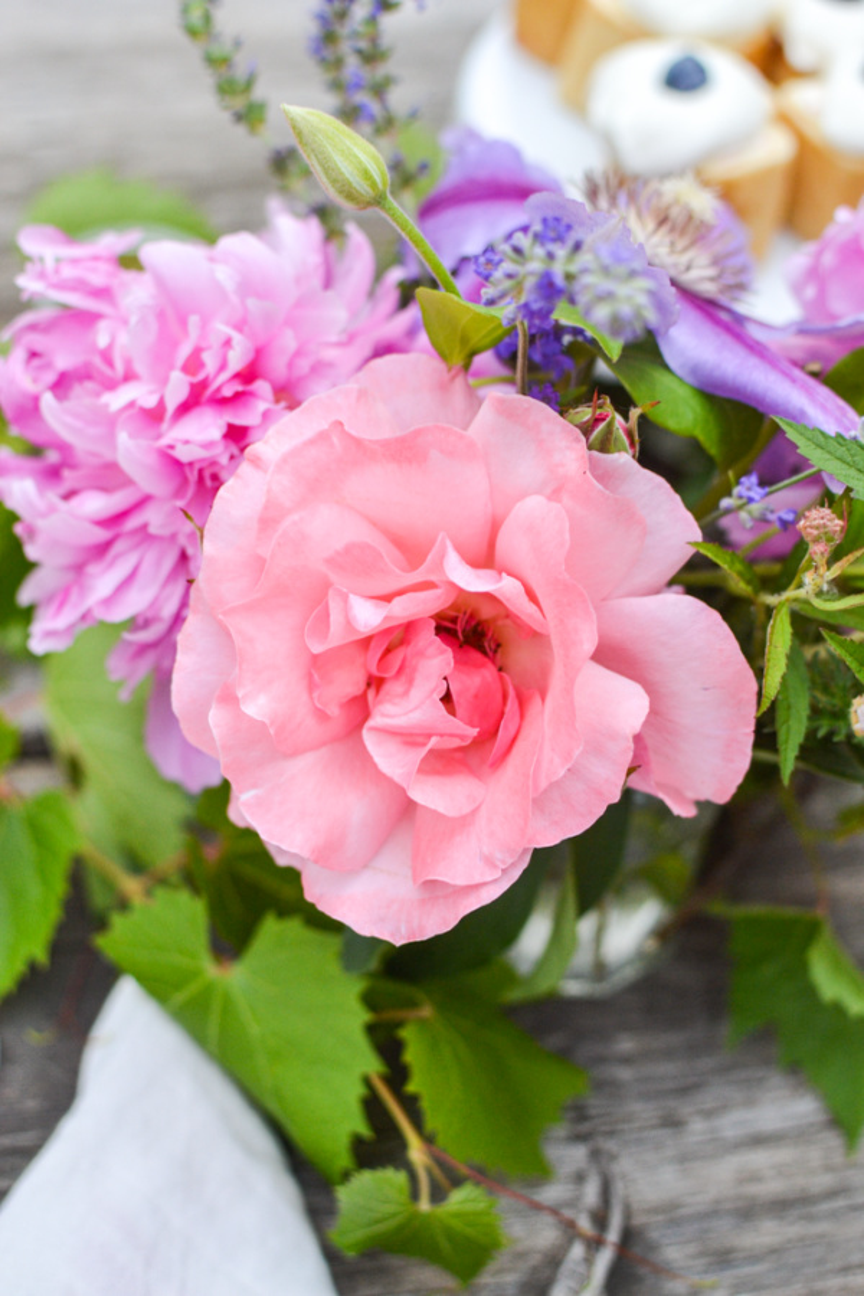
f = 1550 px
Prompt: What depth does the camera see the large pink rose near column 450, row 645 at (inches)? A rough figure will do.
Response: 10 inches

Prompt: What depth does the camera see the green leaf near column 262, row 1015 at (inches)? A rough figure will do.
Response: 13 inches

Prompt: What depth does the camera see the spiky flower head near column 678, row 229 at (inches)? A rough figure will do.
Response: 12 inches

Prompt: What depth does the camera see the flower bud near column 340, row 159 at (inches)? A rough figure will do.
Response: 10 inches

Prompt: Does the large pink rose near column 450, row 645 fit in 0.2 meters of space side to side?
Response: yes

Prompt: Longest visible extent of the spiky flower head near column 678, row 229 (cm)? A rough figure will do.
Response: 4 centimeters

